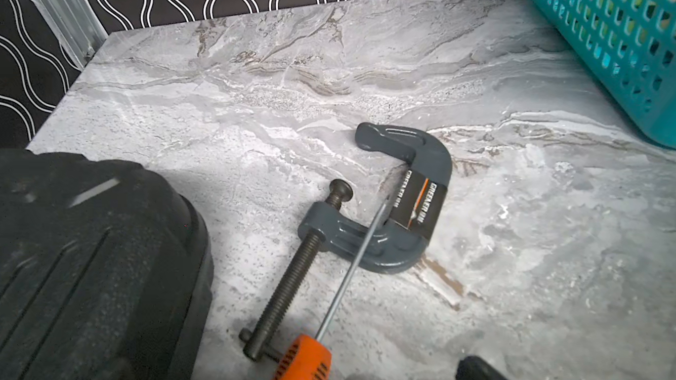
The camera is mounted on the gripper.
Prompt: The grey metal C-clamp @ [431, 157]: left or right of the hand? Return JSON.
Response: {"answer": "right"}

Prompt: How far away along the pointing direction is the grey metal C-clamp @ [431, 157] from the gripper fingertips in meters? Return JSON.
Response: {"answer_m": 0.125}

